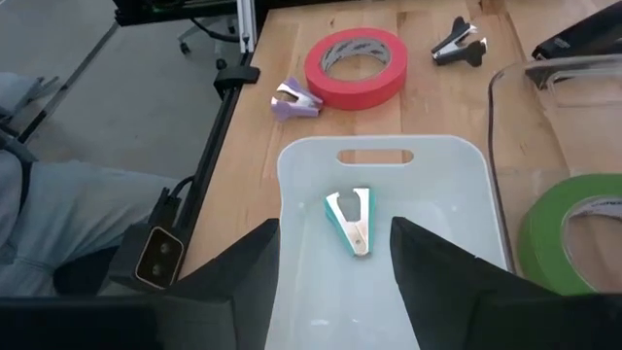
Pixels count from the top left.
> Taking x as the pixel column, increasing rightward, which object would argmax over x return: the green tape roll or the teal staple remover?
The green tape roll
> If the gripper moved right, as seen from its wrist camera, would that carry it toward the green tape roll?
Yes
